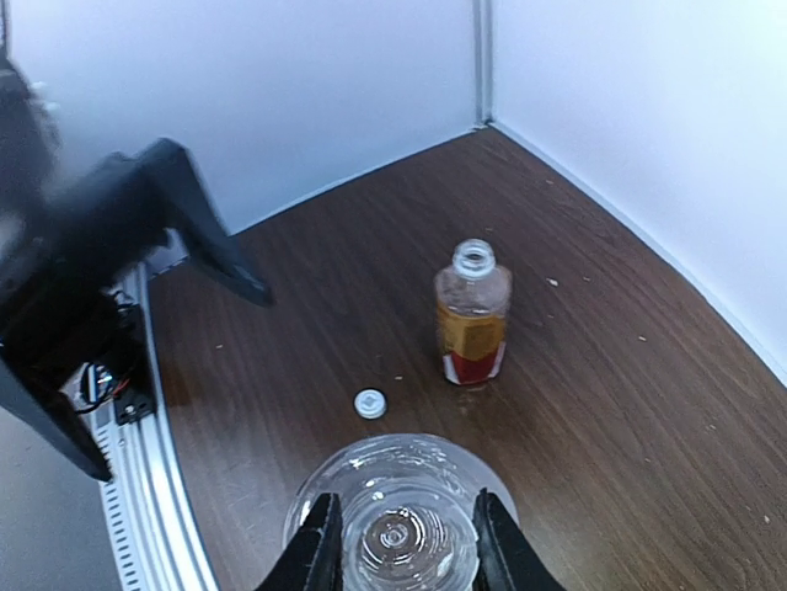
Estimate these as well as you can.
The nearer to the camera, of the bottle at 474,286 and the small cap at 370,400, is the bottle.
The distance from the bottle at 474,286 to the small cap at 370,400 is 7.3 inches.
The estimated width of the bottle at 474,286 is 2.4 inches.
